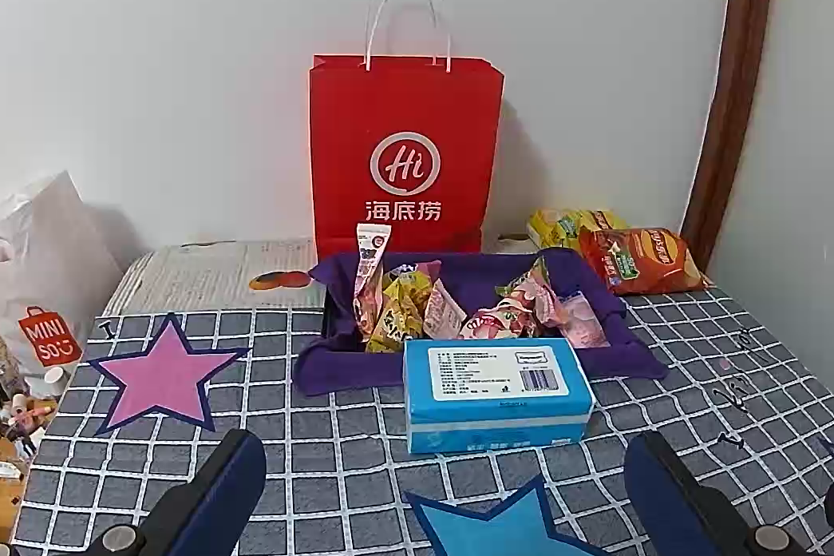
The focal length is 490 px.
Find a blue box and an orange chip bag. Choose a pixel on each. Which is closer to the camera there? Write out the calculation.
Blue box: at (477, 394), depth ≈ 38.7 cm
Orange chip bag: at (650, 260), depth ≈ 64.6 cm
Compare the depths: 38.7 < 64.6
Closer: blue box
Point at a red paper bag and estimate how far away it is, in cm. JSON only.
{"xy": [402, 130], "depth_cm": 54.9}
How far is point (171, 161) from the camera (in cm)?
60.5
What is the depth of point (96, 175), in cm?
57.8
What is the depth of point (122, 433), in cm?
36.9
